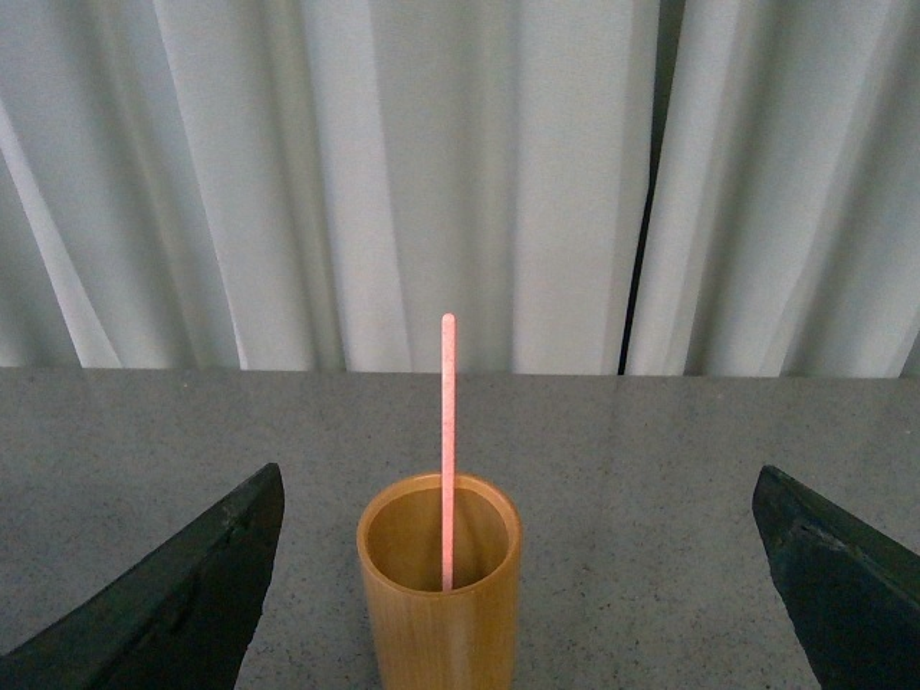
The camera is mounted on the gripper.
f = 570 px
The gap from the gripper tips to the thin pink chopstick is around 0.198m.
